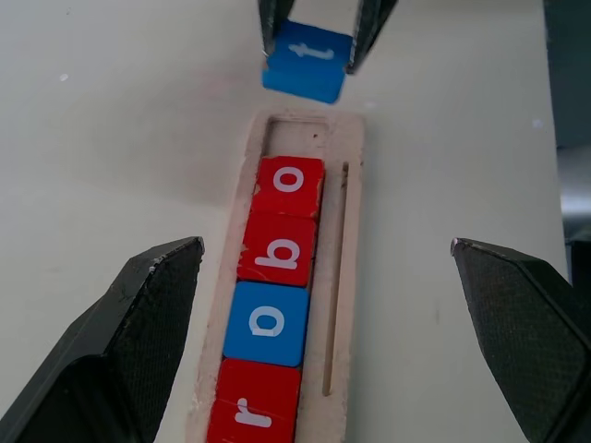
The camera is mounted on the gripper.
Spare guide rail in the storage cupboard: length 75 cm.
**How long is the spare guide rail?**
The spare guide rail is 75 cm long.

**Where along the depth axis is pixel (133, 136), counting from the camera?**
201 mm

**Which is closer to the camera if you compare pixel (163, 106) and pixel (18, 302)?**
Pixel (18, 302)

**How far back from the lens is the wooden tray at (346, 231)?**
165 mm

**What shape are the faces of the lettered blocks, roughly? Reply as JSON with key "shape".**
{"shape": "square"}

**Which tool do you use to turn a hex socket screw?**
An Allen key

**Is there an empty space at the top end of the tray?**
Yes, the top end of the tray has an empty space.

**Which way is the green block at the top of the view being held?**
That block is blue, not green.

